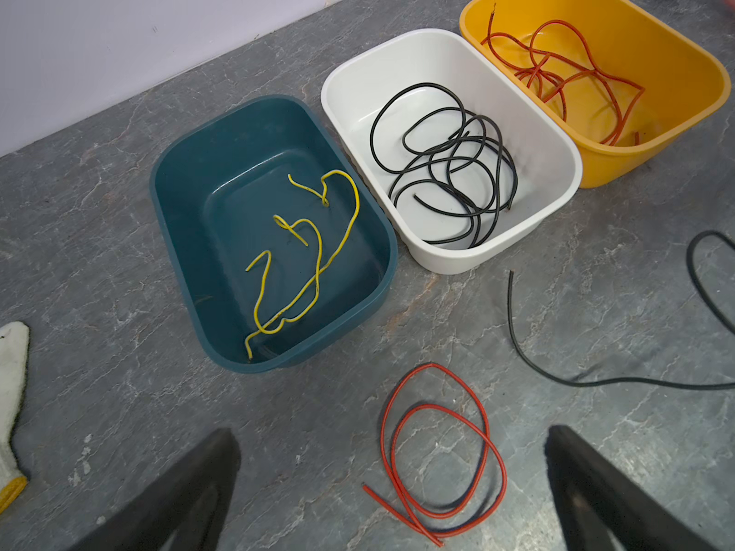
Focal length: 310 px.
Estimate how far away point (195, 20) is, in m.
0.45
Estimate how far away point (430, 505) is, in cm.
23.1
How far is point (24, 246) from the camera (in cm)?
36.0
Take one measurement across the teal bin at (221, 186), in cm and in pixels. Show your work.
Real size ≈ 16.5 cm
Opposite edges: (179, 283), (362, 182)
Size in pixels = √((362 − 179)² + (283 − 182)²) = 209 px
